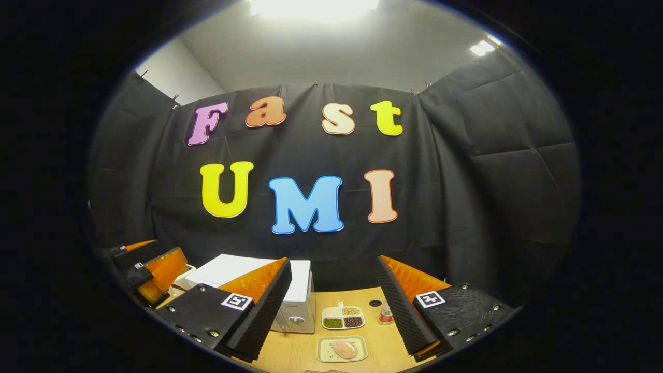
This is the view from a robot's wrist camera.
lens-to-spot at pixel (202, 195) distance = 67 centimeters
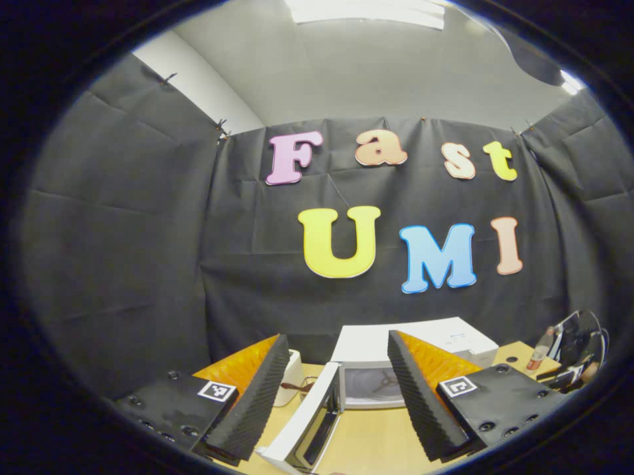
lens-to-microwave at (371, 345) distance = 48 centimeters
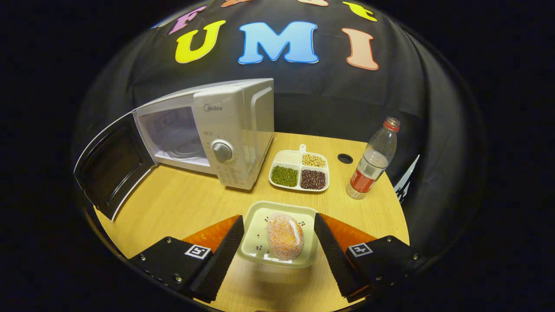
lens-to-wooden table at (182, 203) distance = 27 centimeters
